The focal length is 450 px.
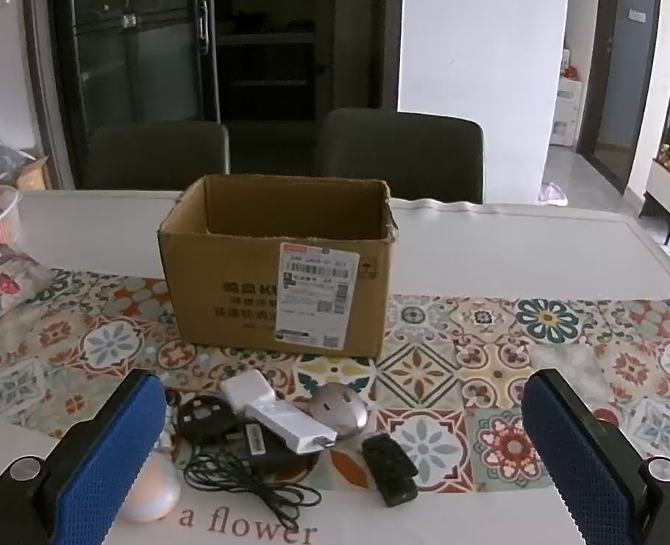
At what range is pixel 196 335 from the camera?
1.660 feet

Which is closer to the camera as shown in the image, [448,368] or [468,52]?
[448,368]

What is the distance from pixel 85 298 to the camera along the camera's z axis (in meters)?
0.579

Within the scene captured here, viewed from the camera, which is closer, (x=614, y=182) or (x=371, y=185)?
(x=371, y=185)

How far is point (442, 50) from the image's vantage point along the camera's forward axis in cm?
140.4

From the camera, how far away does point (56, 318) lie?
0.541 m

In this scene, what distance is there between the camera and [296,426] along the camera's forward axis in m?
0.379

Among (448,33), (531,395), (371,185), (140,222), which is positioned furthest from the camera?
(448,33)

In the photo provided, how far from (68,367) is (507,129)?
5.186ft

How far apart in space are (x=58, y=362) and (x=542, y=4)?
168.4cm

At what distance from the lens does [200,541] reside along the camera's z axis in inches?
12.48

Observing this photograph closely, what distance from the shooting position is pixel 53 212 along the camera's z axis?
2.628 feet

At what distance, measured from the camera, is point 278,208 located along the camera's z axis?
563mm

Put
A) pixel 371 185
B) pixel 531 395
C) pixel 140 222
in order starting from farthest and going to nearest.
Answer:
1. pixel 140 222
2. pixel 371 185
3. pixel 531 395

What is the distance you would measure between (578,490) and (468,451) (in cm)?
34.9

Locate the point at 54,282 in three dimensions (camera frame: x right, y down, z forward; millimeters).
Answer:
(-434, 22, 608)

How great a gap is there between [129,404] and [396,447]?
1.048 ft

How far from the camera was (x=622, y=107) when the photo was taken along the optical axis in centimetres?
294.8

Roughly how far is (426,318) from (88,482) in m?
0.516

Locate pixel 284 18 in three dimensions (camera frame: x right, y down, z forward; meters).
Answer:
(-0.377, -1.839, 2.913)

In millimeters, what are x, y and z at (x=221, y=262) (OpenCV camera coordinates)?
(-113, -9, 440)

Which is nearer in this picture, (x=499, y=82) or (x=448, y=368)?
(x=448, y=368)

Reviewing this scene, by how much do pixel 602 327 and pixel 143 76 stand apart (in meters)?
1.840
